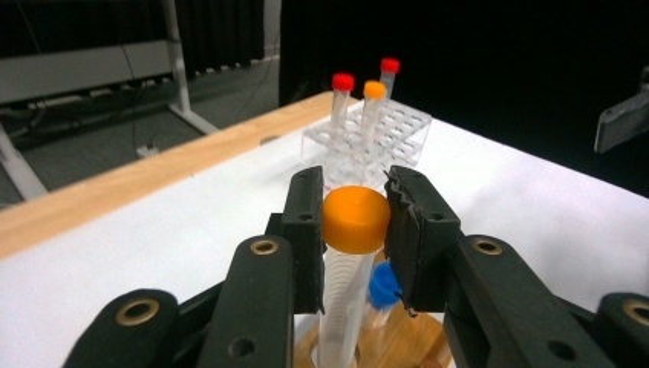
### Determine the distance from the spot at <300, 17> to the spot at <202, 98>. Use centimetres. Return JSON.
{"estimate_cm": 93.8}

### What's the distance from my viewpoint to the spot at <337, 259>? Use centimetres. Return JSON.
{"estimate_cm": 9.6}

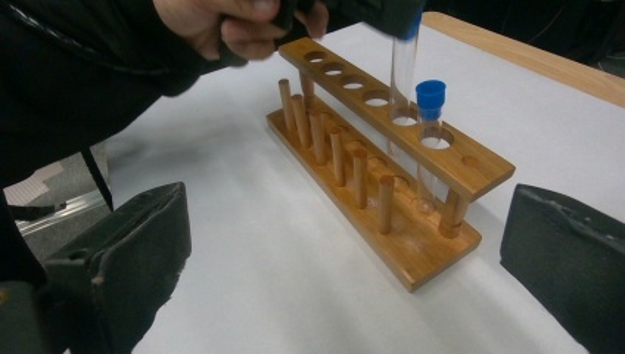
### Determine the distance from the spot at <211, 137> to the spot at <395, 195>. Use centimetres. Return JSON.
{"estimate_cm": 22.3}

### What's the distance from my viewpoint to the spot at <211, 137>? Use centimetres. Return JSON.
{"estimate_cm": 37.4}

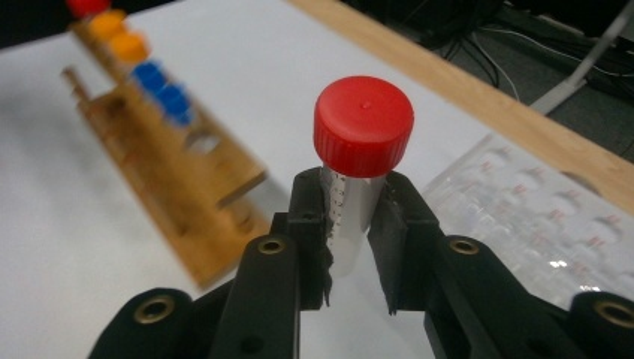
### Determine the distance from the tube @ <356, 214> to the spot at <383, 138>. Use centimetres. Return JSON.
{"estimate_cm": 3.1}

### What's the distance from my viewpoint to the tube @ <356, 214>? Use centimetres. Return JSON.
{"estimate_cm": 8.4}

